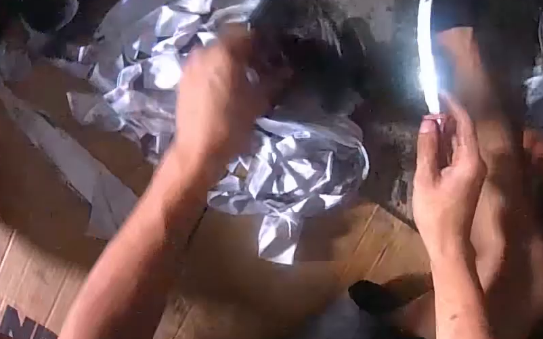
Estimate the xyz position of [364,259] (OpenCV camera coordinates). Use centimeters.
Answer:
(13.6, 13.0, 58.6)

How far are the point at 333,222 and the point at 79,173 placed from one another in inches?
13.69

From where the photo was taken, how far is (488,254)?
473mm

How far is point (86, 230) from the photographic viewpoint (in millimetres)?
502

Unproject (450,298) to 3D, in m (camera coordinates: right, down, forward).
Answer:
(0.180, 0.126, 0.375)

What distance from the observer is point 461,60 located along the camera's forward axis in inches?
21.65

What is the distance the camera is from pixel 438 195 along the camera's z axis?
0.38 m

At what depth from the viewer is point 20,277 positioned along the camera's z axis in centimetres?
48.7

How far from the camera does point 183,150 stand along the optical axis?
1.143 ft

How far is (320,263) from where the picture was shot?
567 mm

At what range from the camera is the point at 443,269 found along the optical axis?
382 millimetres

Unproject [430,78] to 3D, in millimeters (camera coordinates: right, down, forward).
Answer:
(168, -100, 414)

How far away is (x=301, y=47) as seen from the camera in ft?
1.89
